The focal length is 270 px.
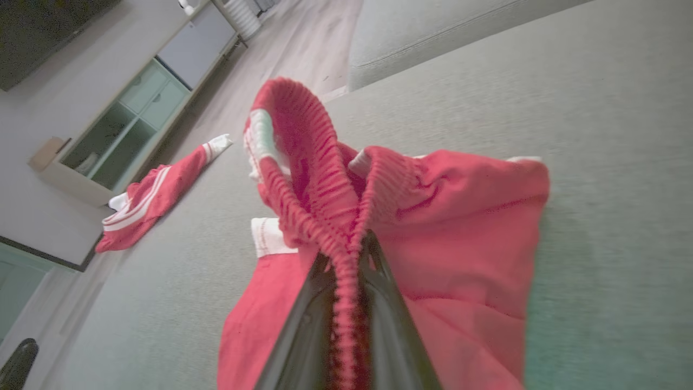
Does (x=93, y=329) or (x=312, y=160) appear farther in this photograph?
(x=93, y=329)

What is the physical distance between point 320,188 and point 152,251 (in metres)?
0.415

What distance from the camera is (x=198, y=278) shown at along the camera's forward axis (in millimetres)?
292

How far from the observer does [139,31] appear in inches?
81.67

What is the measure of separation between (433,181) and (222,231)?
0.886ft

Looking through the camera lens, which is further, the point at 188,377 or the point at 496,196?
the point at 188,377

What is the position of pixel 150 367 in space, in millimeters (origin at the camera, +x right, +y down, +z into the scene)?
(-205, 158, 271)

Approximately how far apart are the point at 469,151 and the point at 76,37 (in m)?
2.773

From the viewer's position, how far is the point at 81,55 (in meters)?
1.748

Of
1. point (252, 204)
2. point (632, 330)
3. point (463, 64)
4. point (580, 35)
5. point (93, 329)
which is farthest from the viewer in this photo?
point (93, 329)

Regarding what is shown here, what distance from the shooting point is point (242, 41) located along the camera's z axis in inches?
102.21

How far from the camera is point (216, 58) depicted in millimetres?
2297

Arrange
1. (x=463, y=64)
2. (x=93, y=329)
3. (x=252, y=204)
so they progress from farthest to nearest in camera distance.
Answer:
(x=93, y=329)
(x=252, y=204)
(x=463, y=64)

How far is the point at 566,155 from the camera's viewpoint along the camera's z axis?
0.157 m

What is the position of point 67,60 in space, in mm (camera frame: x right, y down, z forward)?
(-1894, -1058, 1681)

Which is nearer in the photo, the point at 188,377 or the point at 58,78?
the point at 188,377

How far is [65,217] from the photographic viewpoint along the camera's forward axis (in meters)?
1.662

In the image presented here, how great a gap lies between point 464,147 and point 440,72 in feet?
0.407

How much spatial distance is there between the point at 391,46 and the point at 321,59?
48.38 inches

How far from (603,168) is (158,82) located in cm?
246.9

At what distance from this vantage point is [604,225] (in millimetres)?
131

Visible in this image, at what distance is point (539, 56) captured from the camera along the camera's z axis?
0.214 m

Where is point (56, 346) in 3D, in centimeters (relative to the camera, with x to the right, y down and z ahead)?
(-161.2, 72.1, 137.6)
